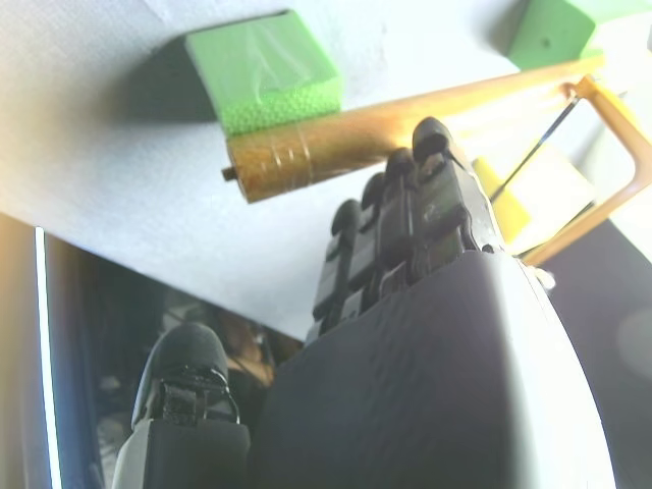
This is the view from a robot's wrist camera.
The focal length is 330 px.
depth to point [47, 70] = 14 cm
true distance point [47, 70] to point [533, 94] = 23 cm
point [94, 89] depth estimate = 15 cm
